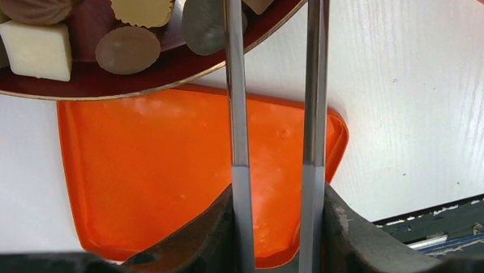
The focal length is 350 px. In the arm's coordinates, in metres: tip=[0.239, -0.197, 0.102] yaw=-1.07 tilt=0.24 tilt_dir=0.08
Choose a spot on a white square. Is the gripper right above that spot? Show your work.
White square: at (36, 44)
Spot straight below the gripper: (279, 187)
Offset right in the image ≈ -0.113 m
Offset up in the image ≈ 0.039 m
Image right, in the arm's axes = (cos(yaw), sin(yaw)) = (cos(-1.07), sin(-1.07)) = (0.480, -0.877)
Image up, in the arm's axes = (-sin(yaw), cos(yaw)) = (0.877, 0.480)
Move = offset right × image right + offset up × image up = -0.113 × (0.480, -0.877) + 0.039 × (0.877, 0.480) = (-0.020, 0.118) m
Goal = tip + move = (0.239, -0.197) + (-0.020, 0.118) = (0.219, -0.079) m
Length of the move = √((-0.020)² + 0.118²) = 0.120 m
Lined up (within 0.02 m)? 0.120 ≥ 0.02, so no
